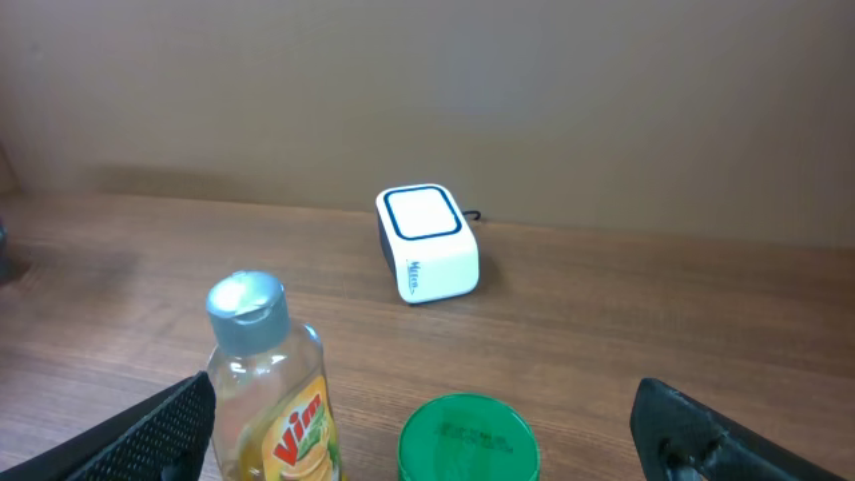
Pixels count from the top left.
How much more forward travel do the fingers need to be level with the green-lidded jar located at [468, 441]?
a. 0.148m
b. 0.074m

b

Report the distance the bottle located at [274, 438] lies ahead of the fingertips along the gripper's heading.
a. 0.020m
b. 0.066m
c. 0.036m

b

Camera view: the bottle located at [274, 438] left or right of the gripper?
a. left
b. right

a

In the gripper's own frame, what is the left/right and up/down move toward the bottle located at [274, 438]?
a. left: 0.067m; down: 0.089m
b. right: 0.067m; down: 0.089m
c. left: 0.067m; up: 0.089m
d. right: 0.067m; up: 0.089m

a

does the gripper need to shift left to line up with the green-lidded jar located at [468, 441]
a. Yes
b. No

b

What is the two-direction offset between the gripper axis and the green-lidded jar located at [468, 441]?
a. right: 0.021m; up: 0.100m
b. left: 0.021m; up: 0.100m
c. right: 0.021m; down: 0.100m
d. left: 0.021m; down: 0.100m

c

